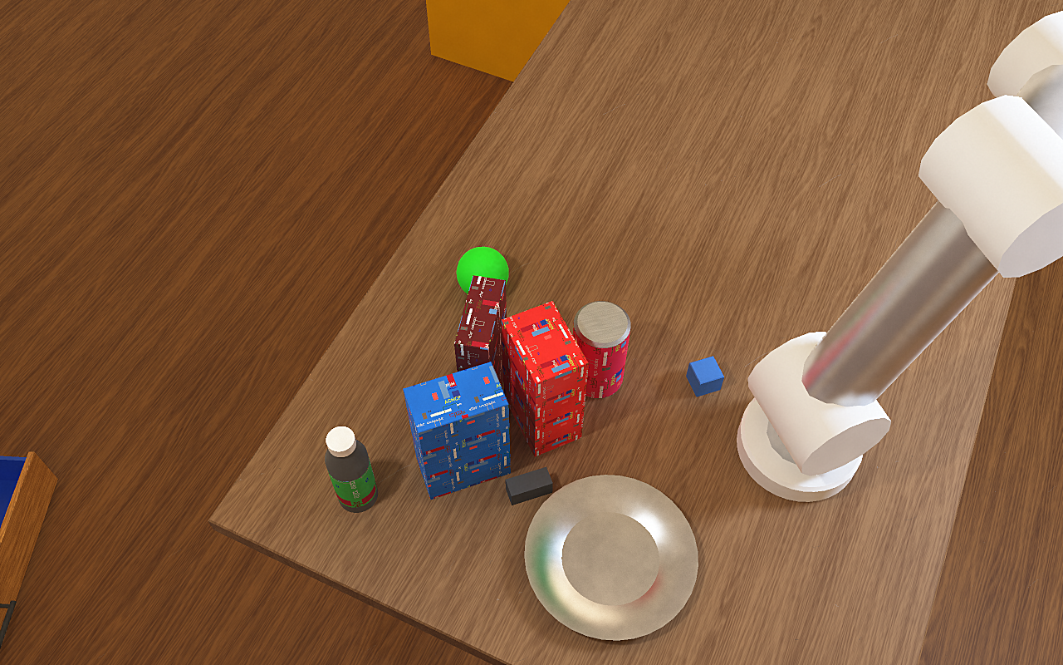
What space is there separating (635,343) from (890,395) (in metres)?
0.32

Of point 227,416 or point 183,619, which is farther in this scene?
point 227,416

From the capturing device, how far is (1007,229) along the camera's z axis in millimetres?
846

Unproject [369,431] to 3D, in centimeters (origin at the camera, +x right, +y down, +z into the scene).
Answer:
(-19.5, 11.9, 122.4)

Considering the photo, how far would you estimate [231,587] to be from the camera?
2.05m

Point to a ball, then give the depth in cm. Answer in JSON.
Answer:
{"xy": [481, 266], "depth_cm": 128.3}

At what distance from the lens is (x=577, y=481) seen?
1.17 m

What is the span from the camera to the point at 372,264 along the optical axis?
250.8cm

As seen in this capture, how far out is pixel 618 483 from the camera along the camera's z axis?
46.13 inches

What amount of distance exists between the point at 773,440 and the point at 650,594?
0.23 metres

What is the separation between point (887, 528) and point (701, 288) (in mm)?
385

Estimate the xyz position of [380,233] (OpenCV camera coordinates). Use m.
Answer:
(-0.381, -0.249, 2.563)

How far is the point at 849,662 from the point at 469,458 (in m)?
0.46

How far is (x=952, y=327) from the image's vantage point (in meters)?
1.31

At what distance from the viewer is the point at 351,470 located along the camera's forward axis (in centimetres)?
108.4

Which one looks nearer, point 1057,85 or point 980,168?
point 980,168

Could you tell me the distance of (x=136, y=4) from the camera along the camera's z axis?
10.026ft

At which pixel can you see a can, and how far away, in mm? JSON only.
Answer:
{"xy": [603, 345], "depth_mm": 1151}

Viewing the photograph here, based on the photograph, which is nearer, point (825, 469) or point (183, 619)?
point (825, 469)
